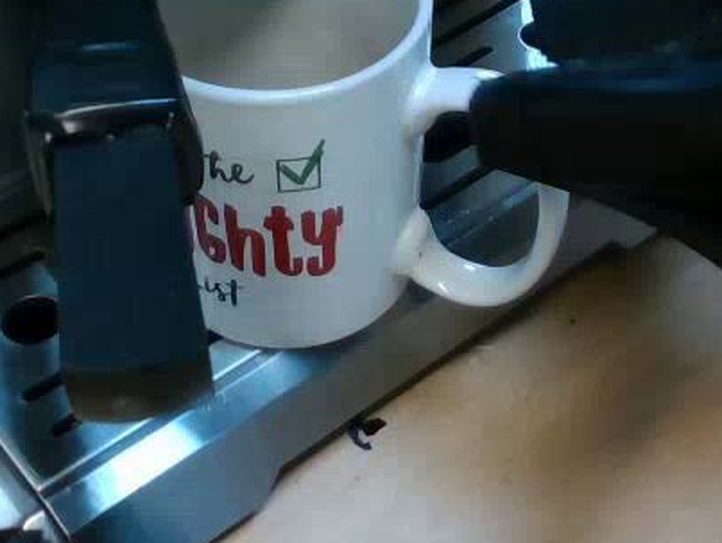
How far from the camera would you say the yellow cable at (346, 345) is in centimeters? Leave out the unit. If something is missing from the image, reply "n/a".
n/a
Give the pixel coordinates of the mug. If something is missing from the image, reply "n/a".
(305, 255)
